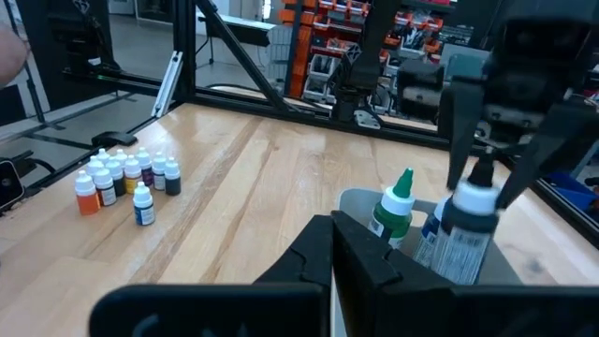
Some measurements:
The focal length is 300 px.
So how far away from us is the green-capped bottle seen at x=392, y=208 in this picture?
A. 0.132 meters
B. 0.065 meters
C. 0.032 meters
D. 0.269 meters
D

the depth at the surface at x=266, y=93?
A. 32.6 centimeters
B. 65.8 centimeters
B

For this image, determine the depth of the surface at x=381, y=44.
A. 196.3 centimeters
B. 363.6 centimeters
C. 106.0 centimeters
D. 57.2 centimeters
D

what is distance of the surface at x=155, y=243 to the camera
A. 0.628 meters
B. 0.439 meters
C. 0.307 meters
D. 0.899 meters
C

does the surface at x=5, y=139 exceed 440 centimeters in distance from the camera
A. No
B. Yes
A

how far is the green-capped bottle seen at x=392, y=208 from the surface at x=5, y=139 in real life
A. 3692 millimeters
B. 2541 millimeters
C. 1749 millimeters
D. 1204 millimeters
B

